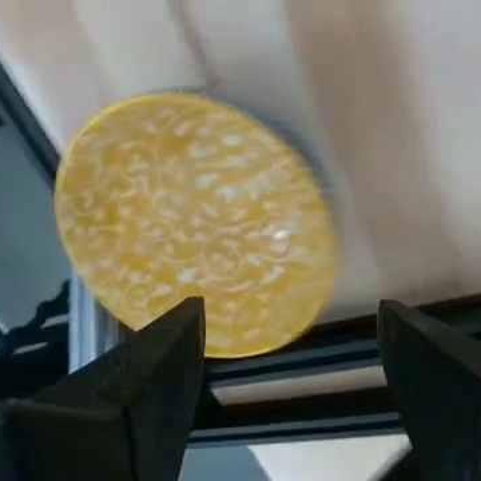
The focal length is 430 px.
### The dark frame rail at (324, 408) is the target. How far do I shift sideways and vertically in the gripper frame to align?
2.5 cm to the right, 10.3 cm down

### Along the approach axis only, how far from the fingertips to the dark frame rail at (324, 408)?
8.4 cm

